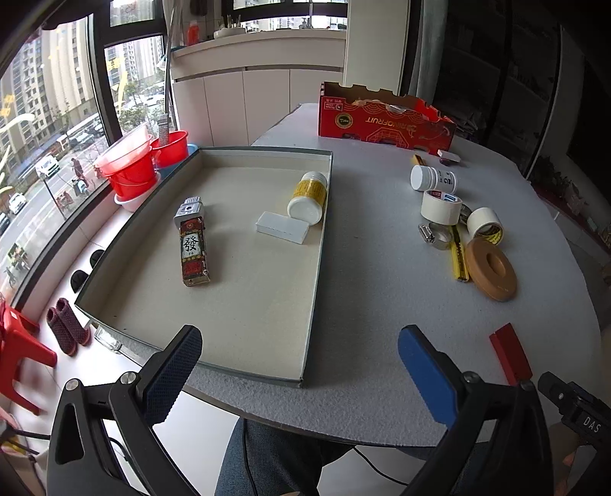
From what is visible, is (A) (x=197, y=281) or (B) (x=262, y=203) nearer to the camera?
(A) (x=197, y=281)

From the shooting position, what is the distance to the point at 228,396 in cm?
14.0

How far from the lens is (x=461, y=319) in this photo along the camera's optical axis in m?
0.18

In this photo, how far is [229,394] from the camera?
14.1 cm

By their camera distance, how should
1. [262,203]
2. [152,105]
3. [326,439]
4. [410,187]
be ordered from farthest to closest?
[152,105], [410,187], [262,203], [326,439]

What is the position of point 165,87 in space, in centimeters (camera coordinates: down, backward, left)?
(-110.4, -100.2, 85.8)

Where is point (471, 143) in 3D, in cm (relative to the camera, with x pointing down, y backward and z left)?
(-35.7, -50.7, -52.4)

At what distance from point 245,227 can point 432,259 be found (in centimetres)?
20.2

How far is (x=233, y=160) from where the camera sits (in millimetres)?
319

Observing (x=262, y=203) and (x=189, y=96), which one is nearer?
(x=262, y=203)

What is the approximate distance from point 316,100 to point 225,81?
566mm

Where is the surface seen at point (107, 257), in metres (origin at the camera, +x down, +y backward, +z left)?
(-0.003, -0.172, 0.188)

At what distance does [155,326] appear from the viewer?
165mm

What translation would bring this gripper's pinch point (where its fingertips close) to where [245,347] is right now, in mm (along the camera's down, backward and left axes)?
(29, -31, 40)

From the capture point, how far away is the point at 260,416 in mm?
133

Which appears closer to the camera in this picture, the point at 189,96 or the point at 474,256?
the point at 474,256

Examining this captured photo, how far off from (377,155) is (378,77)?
765mm

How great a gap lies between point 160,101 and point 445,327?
1904 millimetres

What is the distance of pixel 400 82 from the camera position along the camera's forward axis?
75.0cm

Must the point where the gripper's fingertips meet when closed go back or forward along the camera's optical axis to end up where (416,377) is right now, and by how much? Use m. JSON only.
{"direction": "back", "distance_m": 0.046}

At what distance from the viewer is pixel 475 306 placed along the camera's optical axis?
0.19 m

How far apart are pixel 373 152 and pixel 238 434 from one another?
1.607ft

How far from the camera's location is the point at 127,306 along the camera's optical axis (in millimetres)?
173

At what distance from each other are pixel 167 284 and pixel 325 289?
14.4 centimetres

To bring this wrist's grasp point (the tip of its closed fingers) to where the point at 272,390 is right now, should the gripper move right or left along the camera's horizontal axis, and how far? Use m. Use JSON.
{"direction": "left", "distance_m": 0.019}

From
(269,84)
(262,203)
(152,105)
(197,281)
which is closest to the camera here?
(197,281)

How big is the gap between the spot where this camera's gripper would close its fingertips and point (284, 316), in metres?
0.05
